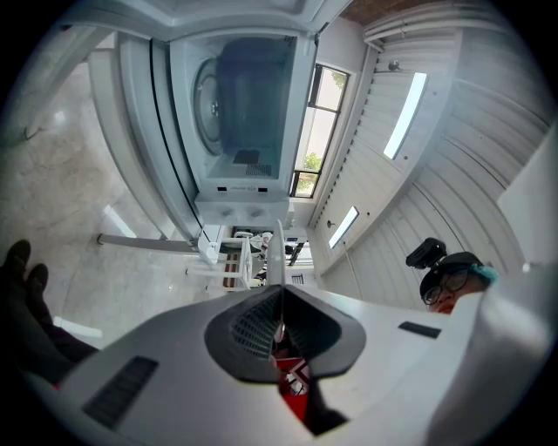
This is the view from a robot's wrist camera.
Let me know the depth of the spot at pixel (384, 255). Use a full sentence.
The estimated depth of the spot at pixel (384, 255) from the camera is 1.68 m.

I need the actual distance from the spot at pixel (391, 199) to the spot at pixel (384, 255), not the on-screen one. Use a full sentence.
From the spot at pixel (391, 199) to the spot at pixel (384, 255) it is 0.87 m.

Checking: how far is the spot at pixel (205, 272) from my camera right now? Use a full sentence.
Along the camera's viewing axis, the spot at pixel (205, 272) is 1.30 m out.

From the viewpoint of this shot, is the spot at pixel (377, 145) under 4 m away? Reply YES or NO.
YES

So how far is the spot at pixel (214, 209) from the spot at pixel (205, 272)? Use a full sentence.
The distance separating the spot at pixel (214, 209) and the spot at pixel (205, 272) is roughly 1.34 m.

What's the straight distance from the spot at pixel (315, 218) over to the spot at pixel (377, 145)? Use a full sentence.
As the crow flies, the spot at pixel (315, 218) to the spot at pixel (377, 145) is 2.88 m.

